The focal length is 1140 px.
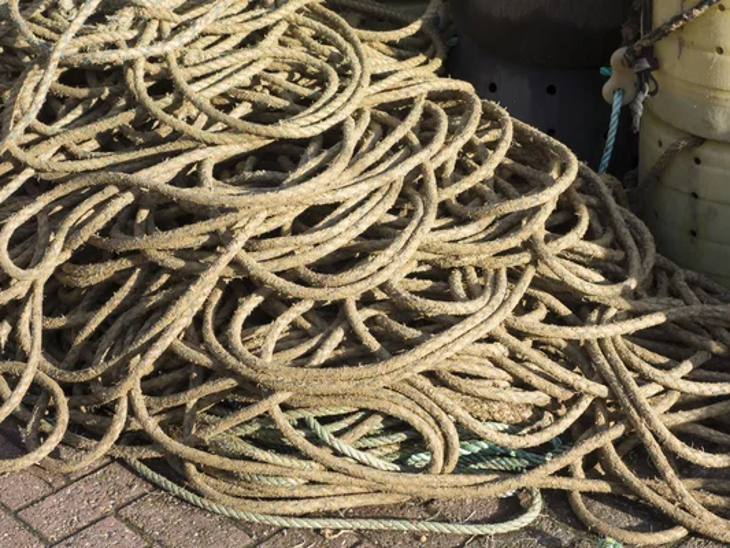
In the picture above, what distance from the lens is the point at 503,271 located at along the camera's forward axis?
310cm

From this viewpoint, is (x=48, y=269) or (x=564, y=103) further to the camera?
(x=564, y=103)

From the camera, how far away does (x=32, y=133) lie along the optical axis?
130 inches

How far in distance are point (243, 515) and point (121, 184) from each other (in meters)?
0.95

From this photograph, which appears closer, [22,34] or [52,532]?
[52,532]

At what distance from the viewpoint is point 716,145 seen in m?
3.43

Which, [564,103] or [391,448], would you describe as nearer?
[391,448]

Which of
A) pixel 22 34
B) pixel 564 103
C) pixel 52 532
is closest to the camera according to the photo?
pixel 52 532

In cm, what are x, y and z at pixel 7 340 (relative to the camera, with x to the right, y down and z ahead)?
(-101, 19, 321)

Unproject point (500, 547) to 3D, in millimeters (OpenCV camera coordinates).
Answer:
(323, 651, 2712)

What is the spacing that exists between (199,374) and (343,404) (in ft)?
1.28

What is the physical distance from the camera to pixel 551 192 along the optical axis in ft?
10.5

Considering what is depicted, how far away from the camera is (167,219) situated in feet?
10.4

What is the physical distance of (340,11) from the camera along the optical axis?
4180mm

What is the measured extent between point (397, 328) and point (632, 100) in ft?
4.25

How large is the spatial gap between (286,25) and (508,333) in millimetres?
1257

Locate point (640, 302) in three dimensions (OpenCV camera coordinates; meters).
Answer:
(0.77, 0.08, 3.19)

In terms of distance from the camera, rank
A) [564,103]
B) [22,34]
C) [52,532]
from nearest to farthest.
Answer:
[52,532] < [22,34] < [564,103]

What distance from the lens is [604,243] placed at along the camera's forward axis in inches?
132

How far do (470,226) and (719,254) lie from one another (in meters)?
0.89

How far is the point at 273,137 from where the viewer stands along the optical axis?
126 inches

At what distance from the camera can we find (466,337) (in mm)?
2890

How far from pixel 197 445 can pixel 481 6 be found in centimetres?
198
